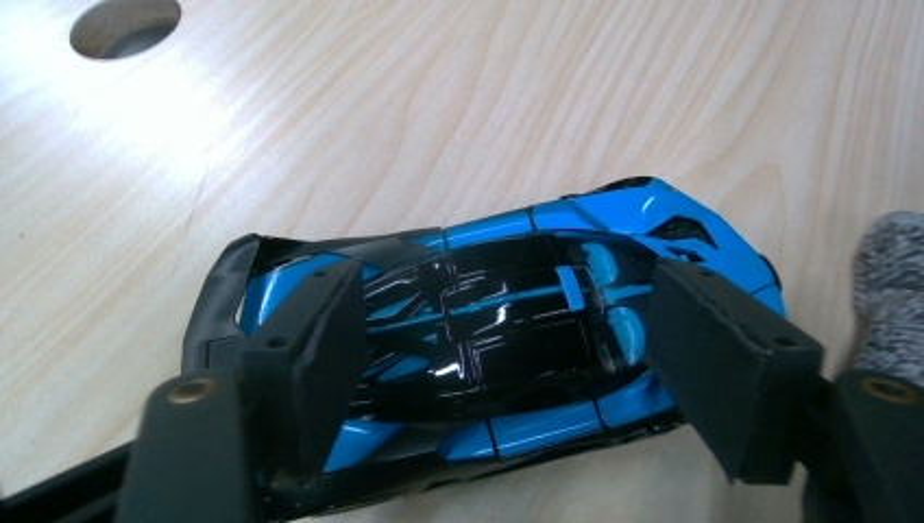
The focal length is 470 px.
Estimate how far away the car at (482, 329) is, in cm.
11.7
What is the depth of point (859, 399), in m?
0.061
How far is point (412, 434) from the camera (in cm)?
10.6
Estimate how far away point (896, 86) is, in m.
0.185
